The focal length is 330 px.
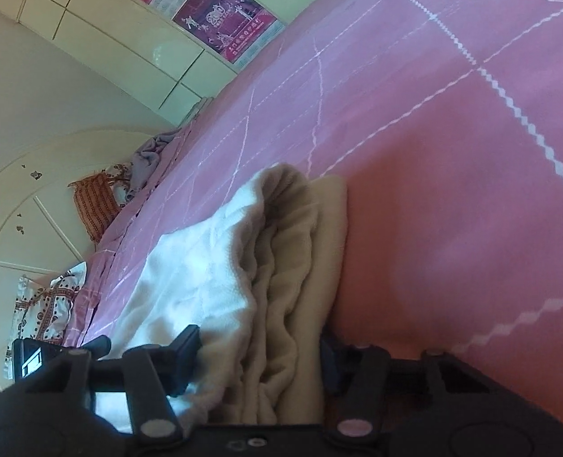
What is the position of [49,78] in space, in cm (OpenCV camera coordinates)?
(-133.0, -92.4, 148.0)

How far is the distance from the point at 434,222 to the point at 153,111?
218.8 cm

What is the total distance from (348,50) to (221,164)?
9.97 inches

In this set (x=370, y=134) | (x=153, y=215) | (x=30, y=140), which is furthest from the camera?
(x=30, y=140)

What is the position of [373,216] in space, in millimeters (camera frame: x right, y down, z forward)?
(47, -7, 167)

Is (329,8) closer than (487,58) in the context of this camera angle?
No

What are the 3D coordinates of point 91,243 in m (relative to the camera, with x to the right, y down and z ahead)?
(-0.814, 0.052, 1.275)

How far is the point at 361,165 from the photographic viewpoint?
8.05 inches

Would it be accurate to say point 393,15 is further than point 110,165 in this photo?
No

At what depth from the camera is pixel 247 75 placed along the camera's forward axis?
0.959 m

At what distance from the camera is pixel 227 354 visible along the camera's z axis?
0.111 meters

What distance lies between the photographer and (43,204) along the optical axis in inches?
46.83

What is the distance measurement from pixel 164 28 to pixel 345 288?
1991 mm

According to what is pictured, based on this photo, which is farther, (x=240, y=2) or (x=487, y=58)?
(x=240, y=2)

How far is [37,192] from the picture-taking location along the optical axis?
119.2cm

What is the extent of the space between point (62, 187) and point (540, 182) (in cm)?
163.0

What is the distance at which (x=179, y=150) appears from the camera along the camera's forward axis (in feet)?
4.316

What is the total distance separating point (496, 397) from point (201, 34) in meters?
2.007

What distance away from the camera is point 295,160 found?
0.293 m

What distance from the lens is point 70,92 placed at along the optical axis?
1.555 meters

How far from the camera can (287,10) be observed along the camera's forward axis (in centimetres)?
151.4

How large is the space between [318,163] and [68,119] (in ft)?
5.823

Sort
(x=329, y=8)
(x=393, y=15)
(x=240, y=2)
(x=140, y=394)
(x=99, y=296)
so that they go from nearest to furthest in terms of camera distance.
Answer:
(x=140, y=394) < (x=393, y=15) < (x=329, y=8) < (x=99, y=296) < (x=240, y=2)
